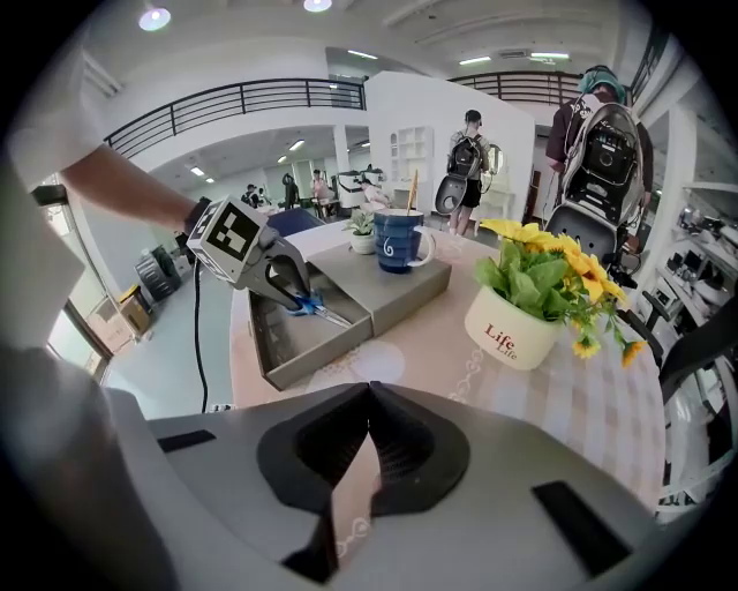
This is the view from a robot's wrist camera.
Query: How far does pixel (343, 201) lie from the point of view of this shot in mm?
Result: approximately 3745 mm
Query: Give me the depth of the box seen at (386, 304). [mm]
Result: approximately 222 mm
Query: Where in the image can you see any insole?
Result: not found
